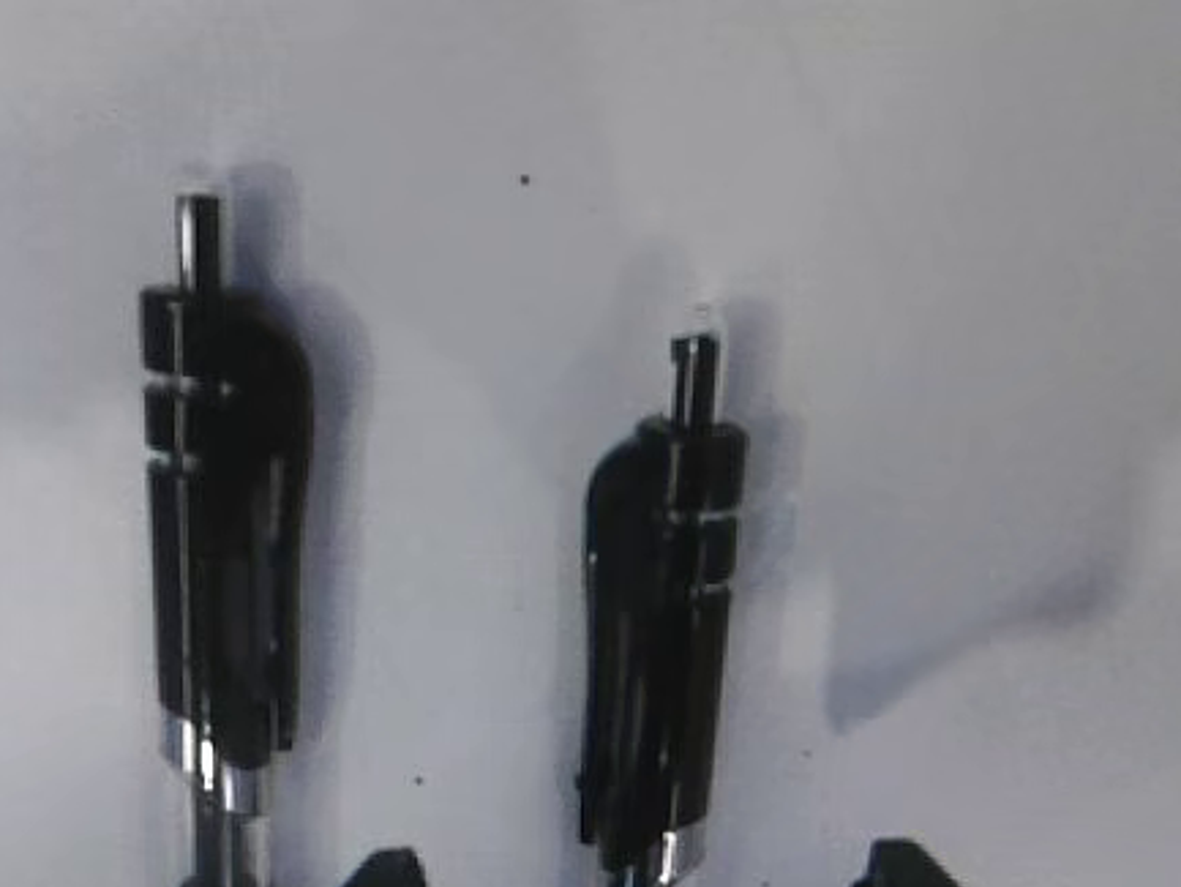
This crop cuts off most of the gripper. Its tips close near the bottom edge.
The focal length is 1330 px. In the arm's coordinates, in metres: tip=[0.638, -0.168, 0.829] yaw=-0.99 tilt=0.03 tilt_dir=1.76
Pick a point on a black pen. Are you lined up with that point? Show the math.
Black pen: pixel (661, 498)
Spot straight below the gripper: (634, 754)
Gap right in the picture ≈ 0.003 m
Gap up in the picture ≈ 0.028 m
Picture right, in the arm's axes = (cos(yaw), sin(yaw)) = (cos(-0.99), sin(-0.99)) = (0.549, -0.836)
Picture up, in the arm's axes = (-sin(yaw), cos(yaw)) = (0.836, 0.549)
Move = gap right × picture right + gap up × picture up = 0.003 × (0.549, -0.836) + 0.028 × (0.836, 0.549) = (0.025, 0.013) m
Goal = tip + move = (0.638, -0.168) + (0.025, 0.013) = (0.663, -0.155) m
Length of the move = √(0.025² + 0.013²) = 0.028 m
Lined up (within 0.02 m)? 0.028 ≥ 0.02, so no
